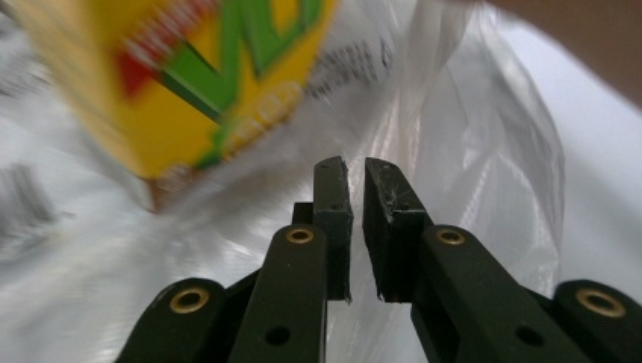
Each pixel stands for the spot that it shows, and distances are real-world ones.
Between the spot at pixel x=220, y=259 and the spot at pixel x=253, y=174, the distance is 0.034 m.
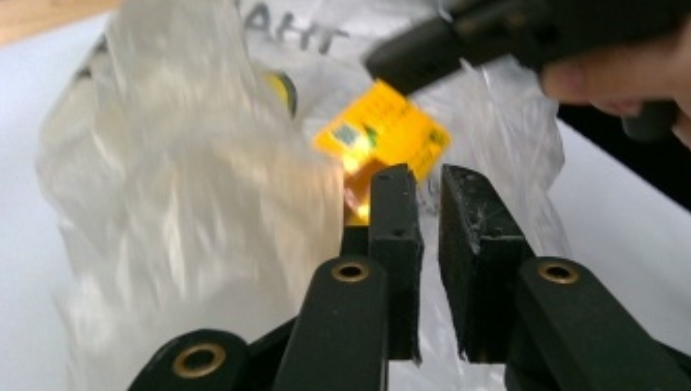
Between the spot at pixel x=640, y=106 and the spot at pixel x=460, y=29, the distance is 0.099 m.
